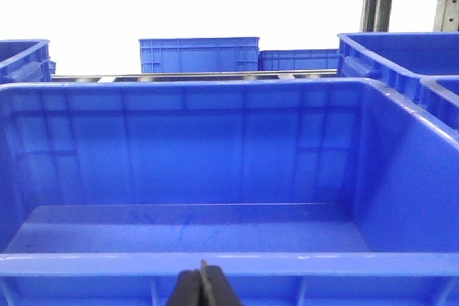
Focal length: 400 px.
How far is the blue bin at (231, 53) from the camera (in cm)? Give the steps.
Physical size ~ 41.9 cm
Edge pixels: (141, 56), (258, 54)
Size in the image = sqrt((258 - 141)**2 + (56 - 54)**2) = 117 px
Distance = focal length * physical size / size in the image = 400 * 41.9 / 117 = 143.2 cm
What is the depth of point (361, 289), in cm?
19.2
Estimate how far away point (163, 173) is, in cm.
50.6
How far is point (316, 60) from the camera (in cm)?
177.6
